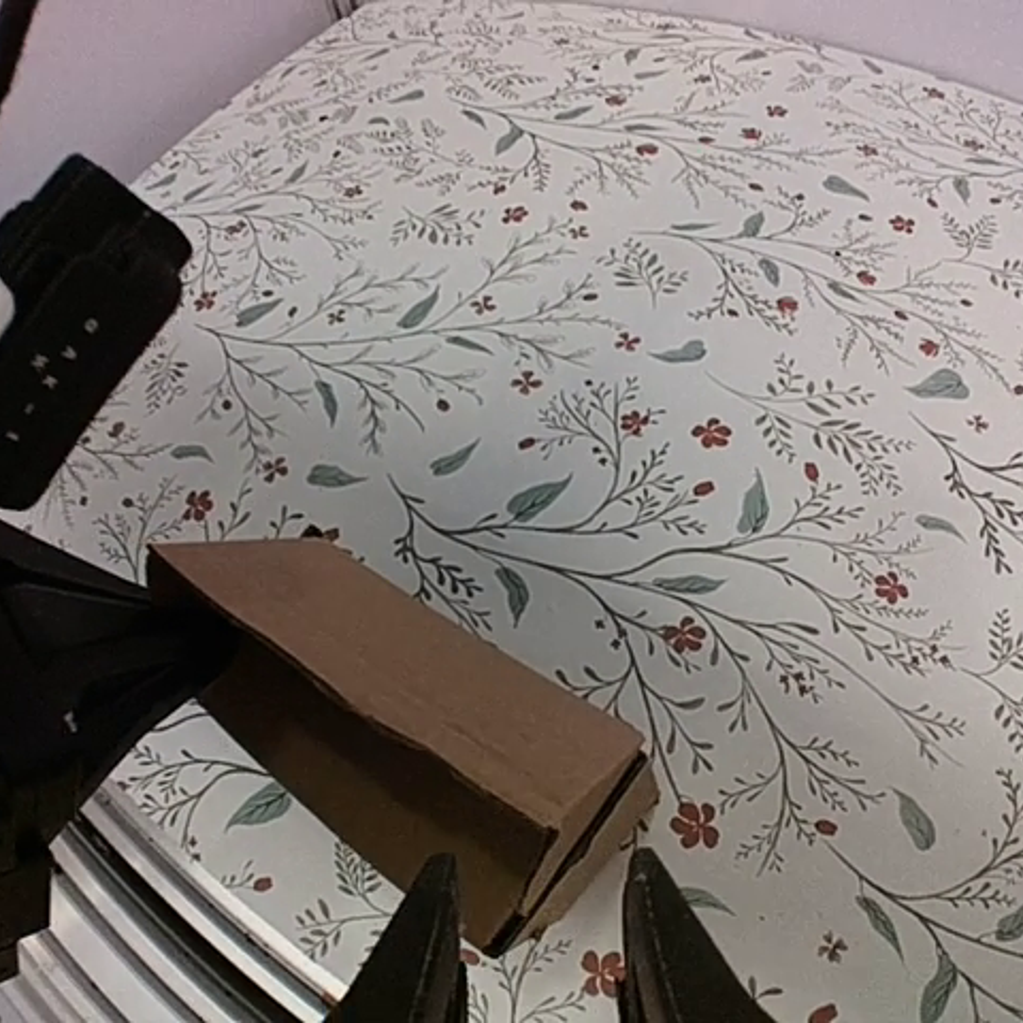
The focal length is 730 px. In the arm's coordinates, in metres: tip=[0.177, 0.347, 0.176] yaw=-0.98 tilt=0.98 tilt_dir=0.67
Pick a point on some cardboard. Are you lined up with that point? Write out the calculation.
Cardboard: pixel (401, 725)
Where the gripper would land if it went straight down: (575, 890)
Error right in the image ≈ -0.029 m
Error up in the image ≈ 0.030 m
Image right, in the arm's axes = (cos(yaw), sin(yaw)) = (cos(-0.98), sin(-0.98)) = (0.557, -0.830)
Image up, in the arm's axes = (-sin(yaw), cos(yaw)) = (0.830, 0.557)
Move = error right × image right + error up × image up = -0.029 × (0.557, -0.830) + 0.030 × (0.830, 0.557) = (0.009, 0.041) m
Goal = tip + move = (0.177, 0.347) + (0.009, 0.041) = (0.186, 0.388) m
Length of the move = √(0.009² + 0.041²) = 0.042 m
Lined up (within 0.02 m)? 0.042 ≥ 0.02, so no
